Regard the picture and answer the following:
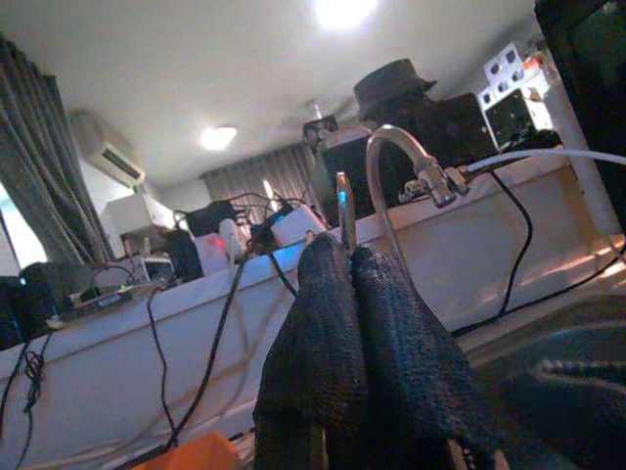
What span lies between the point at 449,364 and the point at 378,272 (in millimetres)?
24

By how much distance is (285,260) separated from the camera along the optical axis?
0.554 meters

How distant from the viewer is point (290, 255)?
1.819ft

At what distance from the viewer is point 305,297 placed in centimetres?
7.3

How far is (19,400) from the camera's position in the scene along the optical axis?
51.6cm

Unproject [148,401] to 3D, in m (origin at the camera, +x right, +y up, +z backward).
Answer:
(-0.232, -0.224, -0.540)

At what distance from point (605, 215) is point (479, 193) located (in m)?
0.162

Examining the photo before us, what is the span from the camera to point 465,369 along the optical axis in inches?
2.42

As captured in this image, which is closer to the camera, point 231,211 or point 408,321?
point 408,321

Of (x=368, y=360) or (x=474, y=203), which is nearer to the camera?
(x=368, y=360)

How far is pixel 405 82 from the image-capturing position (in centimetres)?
70.6

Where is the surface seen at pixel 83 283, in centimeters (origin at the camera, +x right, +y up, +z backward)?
(-39.3, -7.4, -65.9)

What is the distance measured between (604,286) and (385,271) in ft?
2.125

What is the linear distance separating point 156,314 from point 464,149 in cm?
52.6

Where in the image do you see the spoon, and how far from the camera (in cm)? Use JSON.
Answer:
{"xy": [344, 210], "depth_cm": 11.1}

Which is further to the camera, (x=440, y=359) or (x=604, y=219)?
(x=604, y=219)

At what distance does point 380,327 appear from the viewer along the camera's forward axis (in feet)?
0.216

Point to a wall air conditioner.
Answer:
[106,154]

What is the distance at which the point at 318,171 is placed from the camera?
733mm
